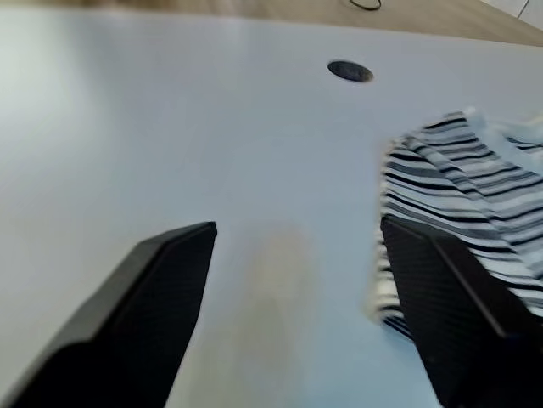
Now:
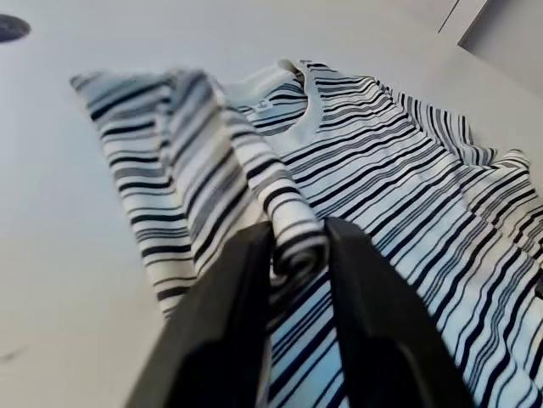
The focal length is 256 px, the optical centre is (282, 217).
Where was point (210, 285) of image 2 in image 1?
on the gripper
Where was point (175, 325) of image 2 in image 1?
on the gripper
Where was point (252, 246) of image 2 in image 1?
on the gripper
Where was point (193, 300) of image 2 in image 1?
on the gripper
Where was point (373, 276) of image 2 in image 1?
on the gripper
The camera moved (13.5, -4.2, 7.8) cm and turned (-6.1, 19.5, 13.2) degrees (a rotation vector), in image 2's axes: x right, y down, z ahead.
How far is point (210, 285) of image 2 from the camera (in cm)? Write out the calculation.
Same point in image 1: it moves with the camera, so can't triangulate
Depth by eye ≈ 6.4 cm
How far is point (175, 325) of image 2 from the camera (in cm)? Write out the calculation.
Same point in image 1: it moves with the camera, so can't triangulate
Depth by eye ≈ 5.6 cm
